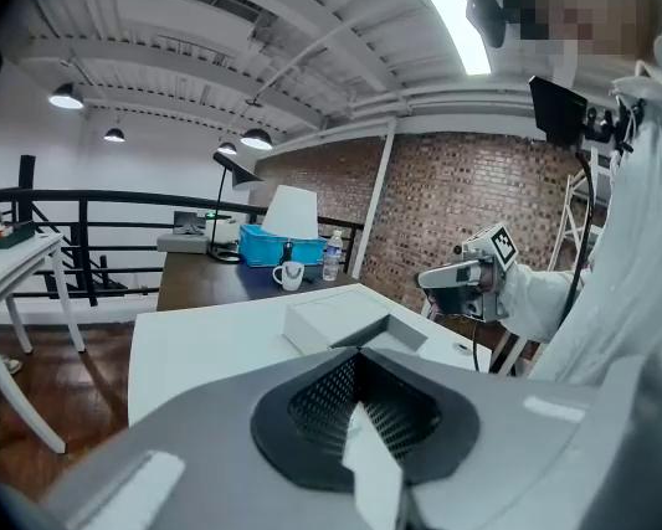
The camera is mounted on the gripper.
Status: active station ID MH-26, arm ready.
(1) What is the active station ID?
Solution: The active station ID is MH-26.
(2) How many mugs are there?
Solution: One
(3) Checking: how far is pixel (x=398, y=190) from my camera right now in metres?
Solution: About 2.16 m from the camera.
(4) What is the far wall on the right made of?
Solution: Brick
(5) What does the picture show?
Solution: A robot's gripper view of a loft-like room with a white table holding a white box, a dark desk with a lamp, mug and bottle behind it, and another robot gripper at right.
